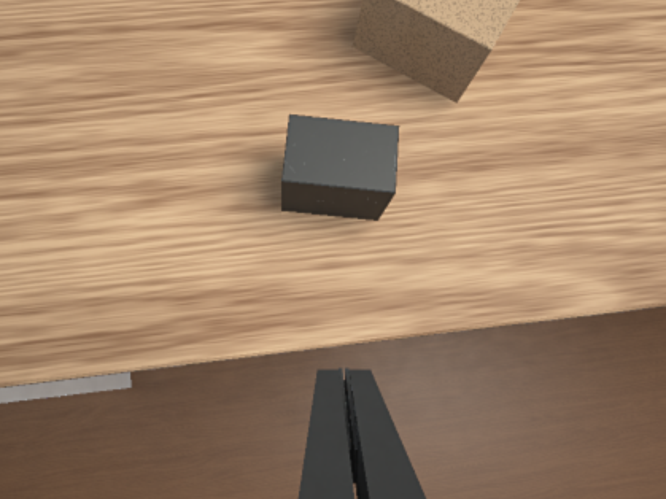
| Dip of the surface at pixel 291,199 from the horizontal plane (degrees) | 90 degrees |
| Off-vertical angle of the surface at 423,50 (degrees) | 0 degrees |
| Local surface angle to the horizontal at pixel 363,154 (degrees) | 0 degrees |
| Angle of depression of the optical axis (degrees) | 76 degrees |
